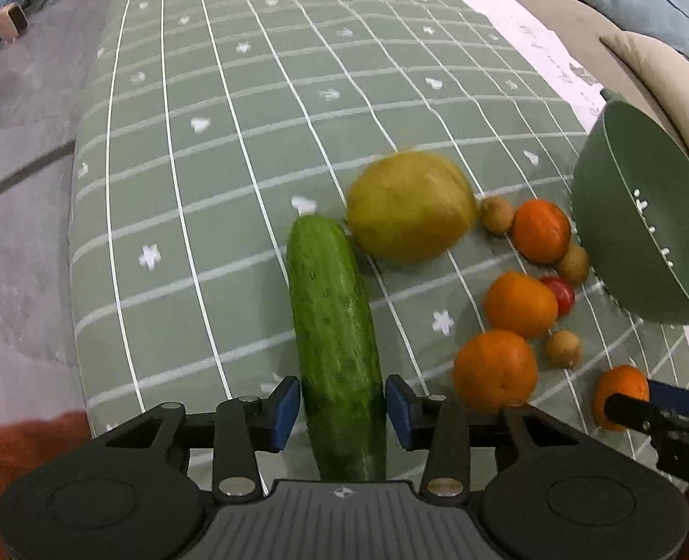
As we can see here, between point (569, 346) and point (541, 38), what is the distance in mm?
463

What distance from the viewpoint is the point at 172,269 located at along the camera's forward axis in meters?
0.188

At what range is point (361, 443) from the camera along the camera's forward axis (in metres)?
0.132

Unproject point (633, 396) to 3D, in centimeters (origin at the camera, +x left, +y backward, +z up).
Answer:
(-18.2, -15.8, -6.9)

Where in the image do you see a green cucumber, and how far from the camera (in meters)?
(336, 333), 0.145 meters

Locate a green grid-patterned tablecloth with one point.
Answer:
(227, 181)

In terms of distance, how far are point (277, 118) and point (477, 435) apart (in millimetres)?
233

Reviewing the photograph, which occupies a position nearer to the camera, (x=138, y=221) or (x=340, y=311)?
(x=340, y=311)

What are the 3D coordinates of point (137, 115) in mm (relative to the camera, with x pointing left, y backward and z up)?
(163, -223, 133)

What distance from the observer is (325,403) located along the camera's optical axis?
0.137 meters

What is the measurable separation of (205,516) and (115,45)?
42.4 cm

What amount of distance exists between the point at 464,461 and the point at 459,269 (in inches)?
6.26

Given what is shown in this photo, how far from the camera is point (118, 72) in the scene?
240 mm

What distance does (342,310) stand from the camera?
149mm

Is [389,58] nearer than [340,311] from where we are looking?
No

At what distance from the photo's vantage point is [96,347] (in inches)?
6.53

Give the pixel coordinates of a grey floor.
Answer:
(12,181)

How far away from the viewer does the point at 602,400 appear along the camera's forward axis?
6.98 inches

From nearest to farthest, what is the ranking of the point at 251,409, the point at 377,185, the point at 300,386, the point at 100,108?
1. the point at 251,409
2. the point at 300,386
3. the point at 377,185
4. the point at 100,108

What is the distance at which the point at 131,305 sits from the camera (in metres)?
0.177
